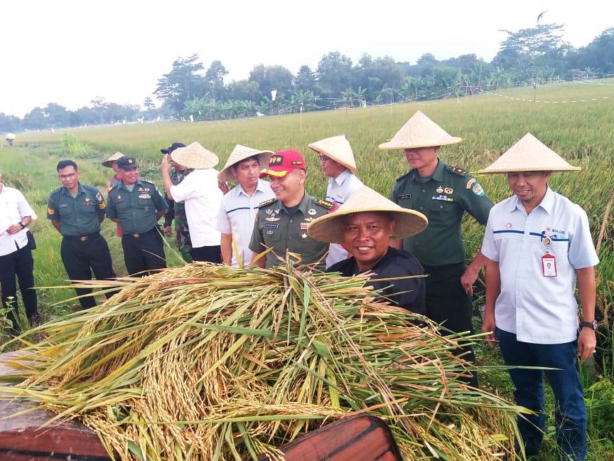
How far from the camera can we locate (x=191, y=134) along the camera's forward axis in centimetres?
2471

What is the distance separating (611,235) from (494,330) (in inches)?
104

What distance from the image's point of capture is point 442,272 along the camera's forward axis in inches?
133

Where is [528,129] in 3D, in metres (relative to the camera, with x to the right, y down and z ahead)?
(5.55, -2.54, 12.16)

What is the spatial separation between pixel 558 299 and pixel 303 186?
1607 mm

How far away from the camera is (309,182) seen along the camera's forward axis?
8.29m

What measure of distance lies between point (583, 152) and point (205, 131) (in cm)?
1971

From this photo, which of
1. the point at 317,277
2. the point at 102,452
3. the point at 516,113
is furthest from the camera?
the point at 516,113

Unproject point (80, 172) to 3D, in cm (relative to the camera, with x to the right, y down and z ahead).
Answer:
(-843, -216, 1867)

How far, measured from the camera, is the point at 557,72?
1643 inches

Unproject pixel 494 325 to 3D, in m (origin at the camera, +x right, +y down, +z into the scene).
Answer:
(1.09, 0.55, 2.83)

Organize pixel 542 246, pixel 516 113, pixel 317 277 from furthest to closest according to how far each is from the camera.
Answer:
pixel 516 113
pixel 542 246
pixel 317 277

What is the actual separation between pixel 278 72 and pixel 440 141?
54.5 m

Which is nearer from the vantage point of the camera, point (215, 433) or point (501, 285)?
point (215, 433)

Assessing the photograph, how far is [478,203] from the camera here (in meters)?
3.25

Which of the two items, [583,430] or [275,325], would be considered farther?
[583,430]

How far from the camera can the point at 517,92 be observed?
111 ft

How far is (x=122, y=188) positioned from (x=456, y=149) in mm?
6910

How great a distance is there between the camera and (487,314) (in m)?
2.82

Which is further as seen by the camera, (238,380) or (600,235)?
(600,235)

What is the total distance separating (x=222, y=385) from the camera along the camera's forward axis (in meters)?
1.28

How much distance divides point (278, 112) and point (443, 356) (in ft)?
158

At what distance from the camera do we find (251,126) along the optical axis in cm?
2550
